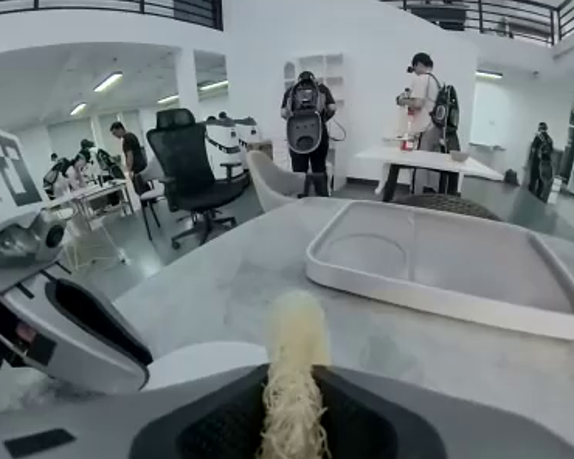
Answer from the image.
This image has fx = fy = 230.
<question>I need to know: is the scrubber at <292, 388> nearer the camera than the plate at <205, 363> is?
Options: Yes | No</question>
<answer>Yes</answer>
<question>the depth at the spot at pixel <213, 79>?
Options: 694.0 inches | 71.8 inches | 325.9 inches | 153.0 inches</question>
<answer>153.0 inches</answer>
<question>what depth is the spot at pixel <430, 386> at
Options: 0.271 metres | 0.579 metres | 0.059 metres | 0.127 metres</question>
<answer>0.127 metres</answer>
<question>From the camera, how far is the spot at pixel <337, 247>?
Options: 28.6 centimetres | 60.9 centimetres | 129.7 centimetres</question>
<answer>28.6 centimetres</answer>
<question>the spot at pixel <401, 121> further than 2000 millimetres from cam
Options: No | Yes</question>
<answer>Yes</answer>
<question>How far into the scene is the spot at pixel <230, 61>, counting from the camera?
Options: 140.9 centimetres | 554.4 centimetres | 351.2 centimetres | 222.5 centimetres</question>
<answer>351.2 centimetres</answer>
